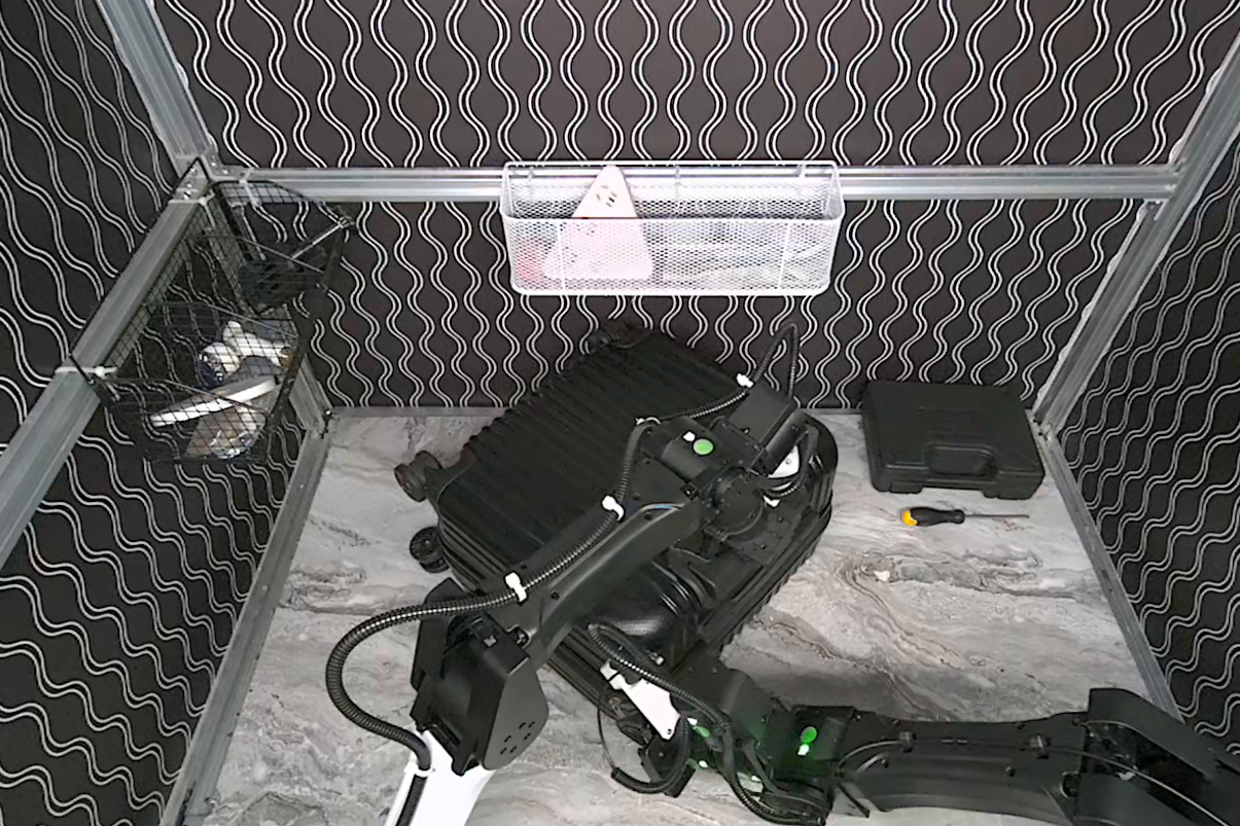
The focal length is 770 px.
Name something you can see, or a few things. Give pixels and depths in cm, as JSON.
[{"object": "black wire mesh basket", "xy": [203, 358], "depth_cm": 85.5}, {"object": "black plastic tool case", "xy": [966, 437], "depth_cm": 112.6}, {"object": "yellow black handled screwdriver", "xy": [914, 515], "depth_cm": 107.7}]
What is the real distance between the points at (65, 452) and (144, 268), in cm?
24.6
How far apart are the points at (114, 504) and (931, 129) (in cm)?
100.8
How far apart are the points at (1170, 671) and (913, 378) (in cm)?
53.5
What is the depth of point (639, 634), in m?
0.764
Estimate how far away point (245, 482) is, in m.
1.070
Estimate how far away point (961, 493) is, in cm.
112.0
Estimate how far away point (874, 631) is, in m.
0.984
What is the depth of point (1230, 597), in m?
0.869
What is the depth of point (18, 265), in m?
0.668
